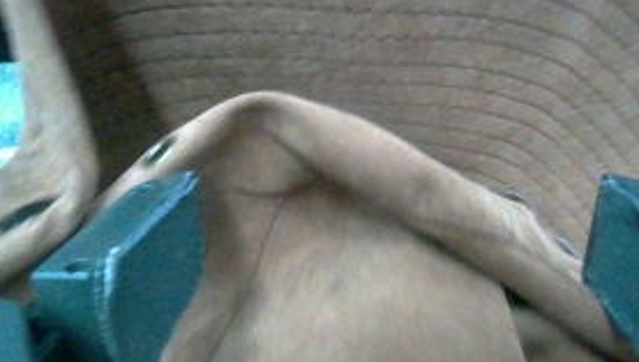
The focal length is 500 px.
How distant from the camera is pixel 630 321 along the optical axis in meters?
0.084

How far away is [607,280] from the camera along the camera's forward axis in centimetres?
9.0

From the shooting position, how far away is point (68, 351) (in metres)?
0.068

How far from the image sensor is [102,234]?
0.243 ft

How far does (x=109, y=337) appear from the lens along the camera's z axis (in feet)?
0.220

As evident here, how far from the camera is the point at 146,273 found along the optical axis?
2.97 inches

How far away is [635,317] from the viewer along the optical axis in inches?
3.27
